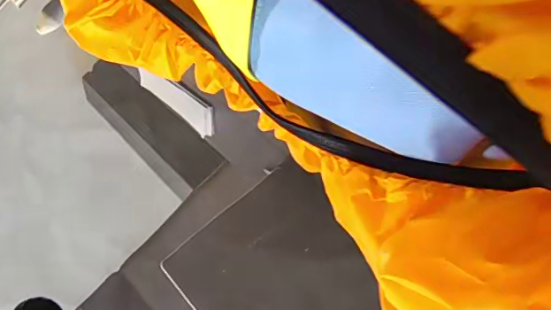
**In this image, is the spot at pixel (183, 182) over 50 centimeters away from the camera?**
yes

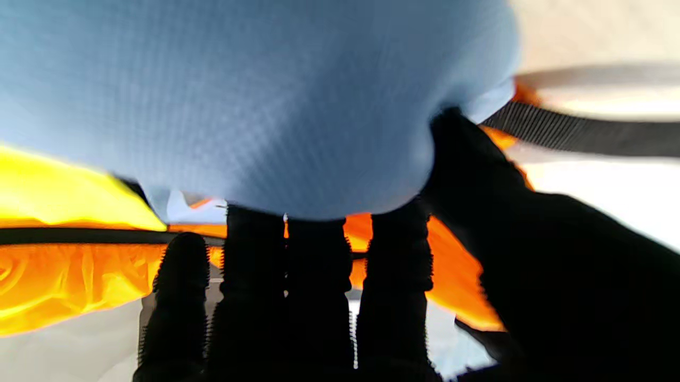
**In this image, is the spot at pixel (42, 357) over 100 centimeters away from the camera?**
no

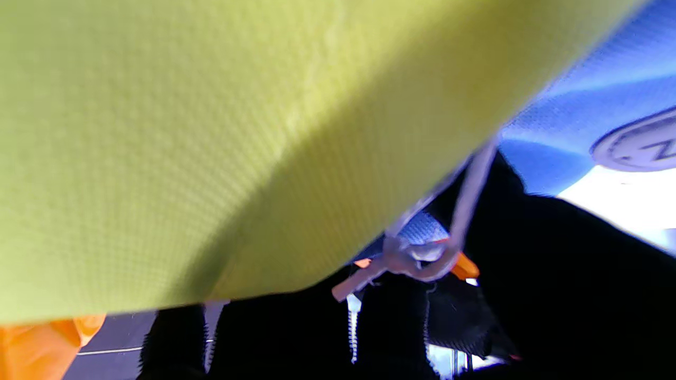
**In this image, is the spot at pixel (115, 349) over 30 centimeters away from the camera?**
yes

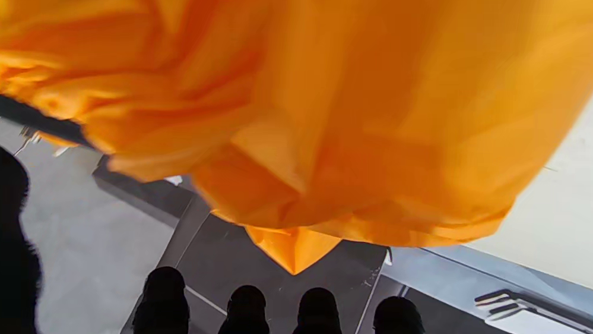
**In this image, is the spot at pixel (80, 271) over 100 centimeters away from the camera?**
no

